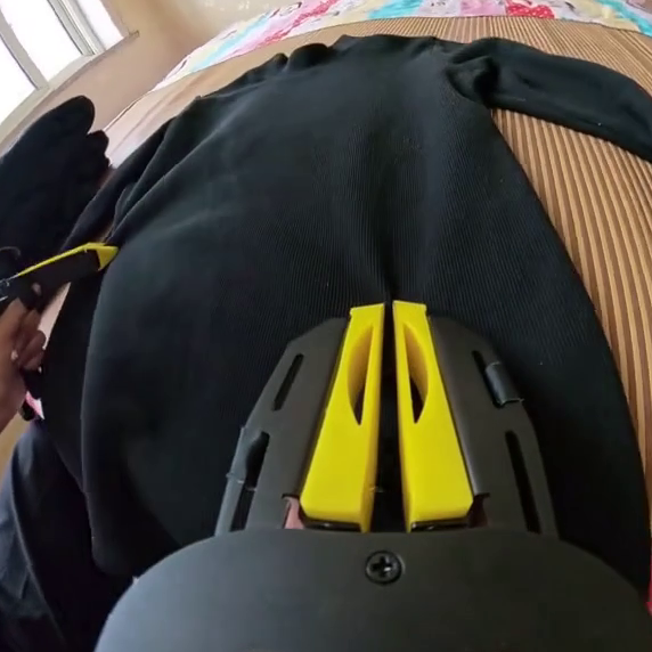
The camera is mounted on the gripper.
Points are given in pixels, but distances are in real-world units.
The Euclidean distance from point (x=503, y=497) to point (x=442, y=456) measures 0.017 m.
The Euclidean distance from point (x=616, y=343) to point (x=424, y=482) measures 0.145 m.
The Euclidean distance from point (x=440, y=449) to point (x=500, y=504) measures 0.019 m.
Relative to the camera, point (x=424, y=482) sits at a depth of 0.063 m.
